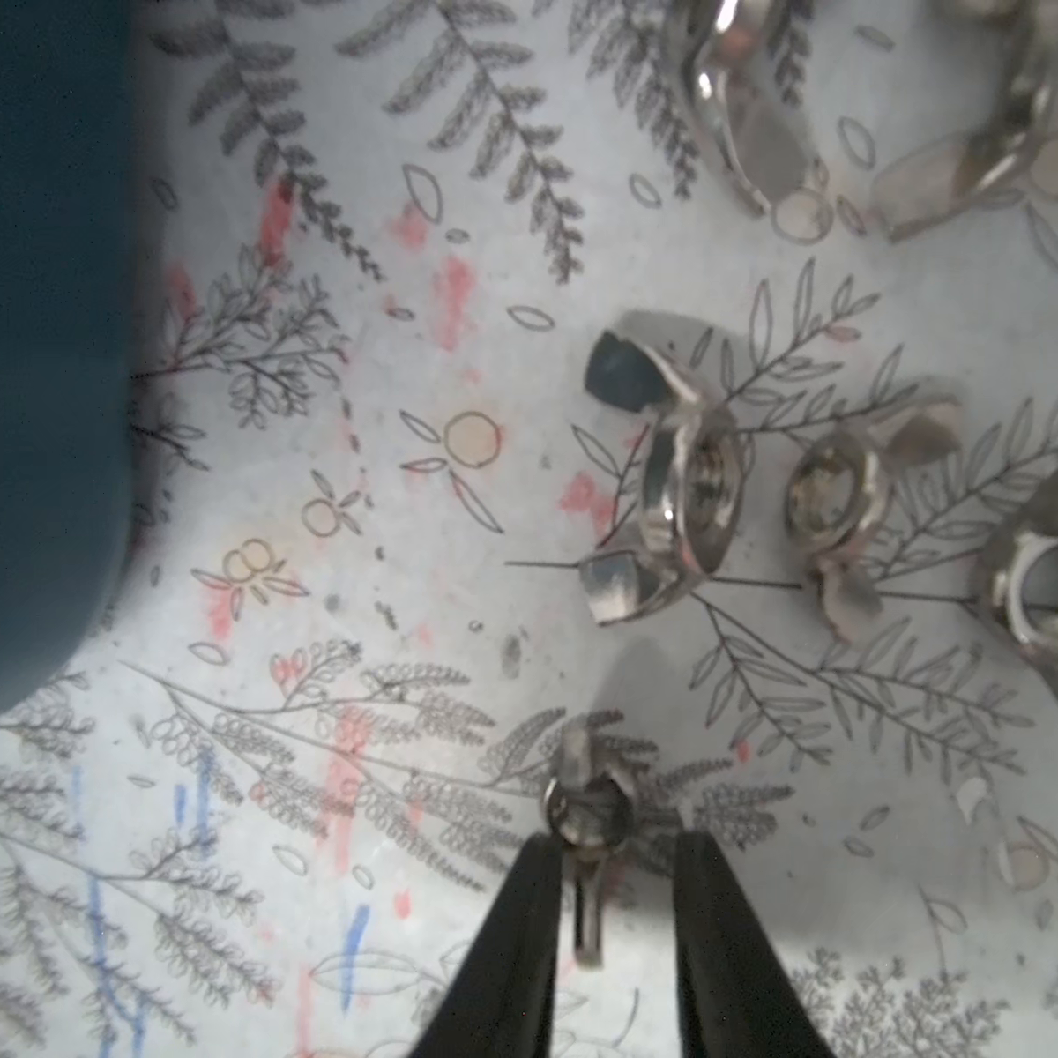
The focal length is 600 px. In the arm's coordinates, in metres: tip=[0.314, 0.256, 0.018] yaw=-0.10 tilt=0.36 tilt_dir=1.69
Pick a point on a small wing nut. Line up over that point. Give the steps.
Small wing nut: at (591, 816)
Where the gripper would land: (621, 859)
Offset right in the picture ≈ -0.005 m
Offset up in the picture ≈ 0.008 m
Picture right, in the arm's axes = (cos(yaw), sin(yaw)) = (cos(-0.10), sin(-0.10)) = (0.995, -0.100)
Picture up, in the arm's axes = (-sin(yaw), cos(yaw)) = (0.100, 0.995)
Move = offset right × picture right + offset up × picture up = -0.005 × (0.995, -0.100) + 0.008 × (0.100, 0.995) = (-0.004, 0.008) m
New position = tip + move = (0.314, 0.256) + (-0.004, 0.008) = (0.310, 0.264) m
Length of the move = √((-0.004)² + 0.008²) = 0.009 m
Lined up already (within 0.02 m)? 0.009 < 0.02, so yes
